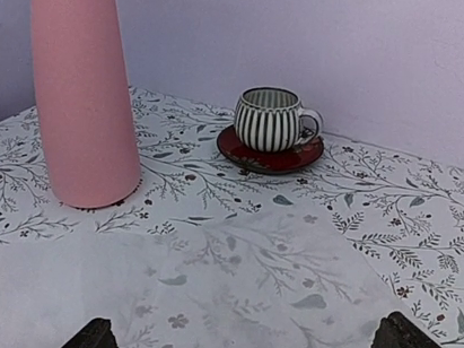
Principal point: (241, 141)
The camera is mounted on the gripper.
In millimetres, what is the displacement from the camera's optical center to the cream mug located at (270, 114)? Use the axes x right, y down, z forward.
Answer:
40, -36, 517
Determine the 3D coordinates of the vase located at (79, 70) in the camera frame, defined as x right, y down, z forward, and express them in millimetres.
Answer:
-164, -72, 364
